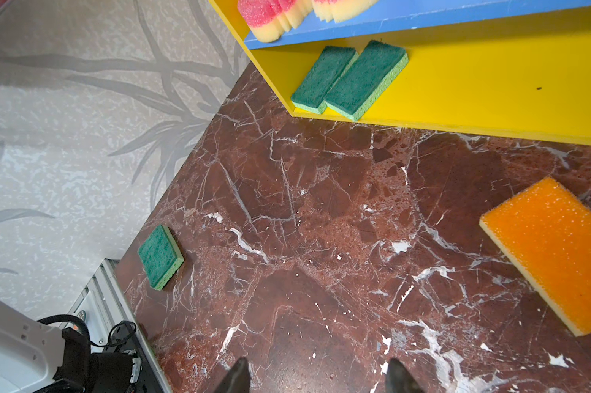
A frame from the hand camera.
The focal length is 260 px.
(1) The orange sponge at column 578, row 258 closer than 200 mm to the fingertips? Answer yes or no.
Solution: no
